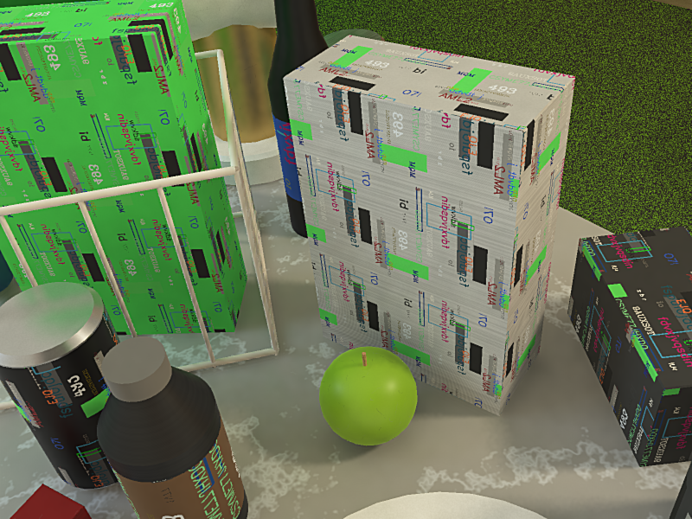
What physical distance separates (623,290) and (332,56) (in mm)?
227

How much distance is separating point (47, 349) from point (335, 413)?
0.543ft

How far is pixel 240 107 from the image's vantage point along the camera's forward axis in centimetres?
66.4

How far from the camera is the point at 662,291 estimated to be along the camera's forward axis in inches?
16.67

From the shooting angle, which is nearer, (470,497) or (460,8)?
(470,497)

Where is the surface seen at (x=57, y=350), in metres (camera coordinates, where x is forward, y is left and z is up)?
(0.362, 0.151, -0.048)

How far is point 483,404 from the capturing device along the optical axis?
1.483 feet

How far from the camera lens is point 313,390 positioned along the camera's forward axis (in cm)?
48.1

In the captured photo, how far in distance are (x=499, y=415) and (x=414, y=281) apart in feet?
0.358

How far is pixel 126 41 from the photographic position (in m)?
0.386

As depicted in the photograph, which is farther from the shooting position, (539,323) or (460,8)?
(460,8)

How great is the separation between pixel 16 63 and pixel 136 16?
7.3 cm

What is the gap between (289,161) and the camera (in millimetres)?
570

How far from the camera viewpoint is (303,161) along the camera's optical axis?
418 mm

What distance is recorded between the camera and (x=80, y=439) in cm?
40.0

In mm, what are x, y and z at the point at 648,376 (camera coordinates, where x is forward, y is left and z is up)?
(385, -169, -65)

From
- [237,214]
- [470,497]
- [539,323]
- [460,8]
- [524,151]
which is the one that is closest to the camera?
[524,151]
